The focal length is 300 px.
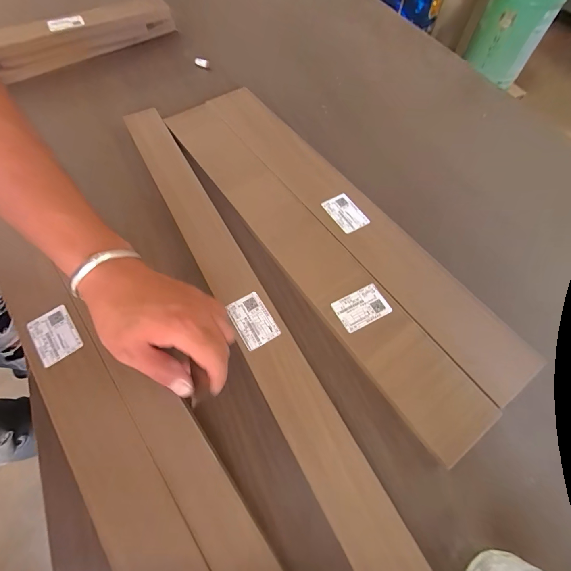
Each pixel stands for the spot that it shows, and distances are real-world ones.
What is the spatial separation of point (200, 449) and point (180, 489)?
33 millimetres

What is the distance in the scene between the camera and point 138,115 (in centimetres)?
48.8

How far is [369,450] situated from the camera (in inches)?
11.84

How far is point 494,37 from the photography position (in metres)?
1.32

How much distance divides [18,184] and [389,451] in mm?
411

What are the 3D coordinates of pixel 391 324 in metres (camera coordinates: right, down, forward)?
(0.120, 0.044, 0.344)

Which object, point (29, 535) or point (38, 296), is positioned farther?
point (29, 535)

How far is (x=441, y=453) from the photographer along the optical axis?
285 mm

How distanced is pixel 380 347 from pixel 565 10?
2.76 m

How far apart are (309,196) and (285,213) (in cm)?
4.4

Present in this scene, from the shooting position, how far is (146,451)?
275mm

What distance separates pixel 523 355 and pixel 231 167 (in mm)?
438

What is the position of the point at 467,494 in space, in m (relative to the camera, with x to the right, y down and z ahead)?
(0.170, 0.196, 0.284)

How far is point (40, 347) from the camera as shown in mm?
319

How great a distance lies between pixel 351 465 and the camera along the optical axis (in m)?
0.28

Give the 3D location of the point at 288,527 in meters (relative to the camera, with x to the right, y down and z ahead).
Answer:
(0.002, 0.216, 0.271)

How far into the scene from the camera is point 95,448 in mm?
277

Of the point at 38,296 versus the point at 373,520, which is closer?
the point at 373,520

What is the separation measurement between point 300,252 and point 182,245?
152mm

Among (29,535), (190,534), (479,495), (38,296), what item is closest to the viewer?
(190,534)

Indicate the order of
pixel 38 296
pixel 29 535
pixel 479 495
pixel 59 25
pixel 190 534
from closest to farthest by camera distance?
pixel 190 534 → pixel 479 495 → pixel 38 296 → pixel 59 25 → pixel 29 535

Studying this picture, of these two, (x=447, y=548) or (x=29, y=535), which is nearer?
(x=447, y=548)

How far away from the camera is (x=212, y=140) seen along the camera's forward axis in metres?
0.48
